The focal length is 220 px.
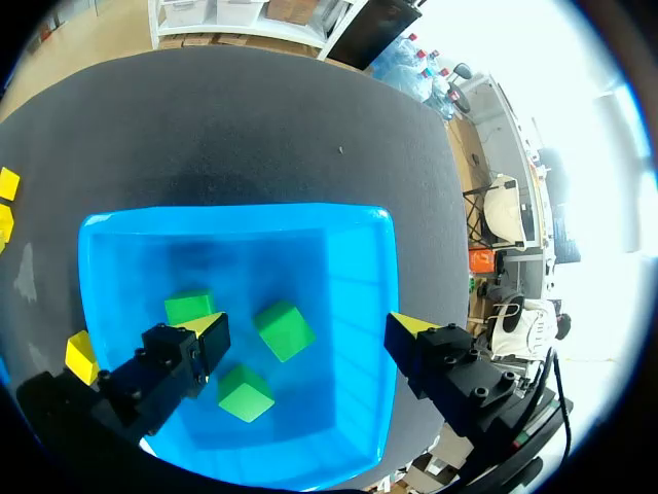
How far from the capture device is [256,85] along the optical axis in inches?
6.61

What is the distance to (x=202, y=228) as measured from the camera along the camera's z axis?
3.19 inches

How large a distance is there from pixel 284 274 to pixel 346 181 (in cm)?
10.2

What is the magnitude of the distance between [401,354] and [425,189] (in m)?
0.22

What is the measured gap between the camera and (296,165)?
0.18 metres

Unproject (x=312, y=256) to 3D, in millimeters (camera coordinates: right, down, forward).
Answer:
(-2, 13, 171)

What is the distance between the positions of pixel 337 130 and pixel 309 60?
0.357 feet

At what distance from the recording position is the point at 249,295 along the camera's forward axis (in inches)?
5.94

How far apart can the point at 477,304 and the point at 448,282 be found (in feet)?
6.72

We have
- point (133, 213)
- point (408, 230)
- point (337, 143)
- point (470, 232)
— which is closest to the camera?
point (133, 213)

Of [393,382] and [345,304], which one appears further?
[345,304]

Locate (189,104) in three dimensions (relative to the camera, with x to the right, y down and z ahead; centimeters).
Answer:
(-11.3, -12.2, 14.3)

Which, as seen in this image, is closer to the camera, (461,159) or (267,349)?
(267,349)

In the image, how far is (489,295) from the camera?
153.1cm

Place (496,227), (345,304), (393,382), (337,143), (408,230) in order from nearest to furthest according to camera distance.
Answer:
(393,382) → (345,304) → (337,143) → (408,230) → (496,227)

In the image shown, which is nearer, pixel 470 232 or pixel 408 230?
pixel 408 230

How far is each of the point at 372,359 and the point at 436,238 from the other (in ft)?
0.59

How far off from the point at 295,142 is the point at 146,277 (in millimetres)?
166

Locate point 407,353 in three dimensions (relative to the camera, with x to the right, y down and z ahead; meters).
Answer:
(0.039, 0.047, 0.076)

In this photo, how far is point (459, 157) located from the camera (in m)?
1.62

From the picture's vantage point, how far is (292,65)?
0.18m

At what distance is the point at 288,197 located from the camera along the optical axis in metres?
0.17

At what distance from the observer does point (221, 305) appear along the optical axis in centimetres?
14.2
